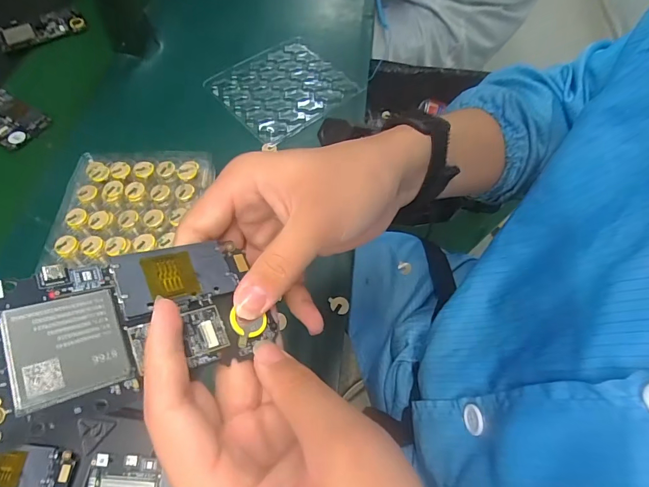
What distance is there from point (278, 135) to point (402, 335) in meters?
0.281

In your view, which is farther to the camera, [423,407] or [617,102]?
[423,407]

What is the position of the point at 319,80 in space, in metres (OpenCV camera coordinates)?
(-0.010, -0.220, 0.523)

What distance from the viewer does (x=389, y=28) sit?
821 mm

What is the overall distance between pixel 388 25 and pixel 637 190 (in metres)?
0.720

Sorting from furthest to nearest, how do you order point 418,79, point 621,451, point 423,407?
point 418,79 → point 423,407 → point 621,451

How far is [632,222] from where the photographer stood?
22.7 cm

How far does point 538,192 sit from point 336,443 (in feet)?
0.810

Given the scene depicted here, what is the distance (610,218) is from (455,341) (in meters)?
0.147

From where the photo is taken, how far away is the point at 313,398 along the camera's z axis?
0.167m

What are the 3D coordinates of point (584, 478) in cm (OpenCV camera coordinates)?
(12.4, 11.3, 19.9)

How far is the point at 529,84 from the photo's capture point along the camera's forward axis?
13.49 inches

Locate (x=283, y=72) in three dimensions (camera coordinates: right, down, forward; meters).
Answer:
(-0.058, -0.236, 0.529)

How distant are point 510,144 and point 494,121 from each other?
2.4cm

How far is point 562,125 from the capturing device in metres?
0.329

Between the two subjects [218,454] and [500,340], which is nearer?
[218,454]

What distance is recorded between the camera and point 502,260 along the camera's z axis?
1.067ft

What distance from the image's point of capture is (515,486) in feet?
0.745

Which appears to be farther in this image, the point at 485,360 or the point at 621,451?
the point at 485,360

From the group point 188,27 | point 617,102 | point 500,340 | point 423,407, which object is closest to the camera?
point 617,102

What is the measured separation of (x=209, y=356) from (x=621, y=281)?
212 mm

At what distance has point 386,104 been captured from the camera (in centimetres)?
83.4

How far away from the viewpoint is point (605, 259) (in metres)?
0.232
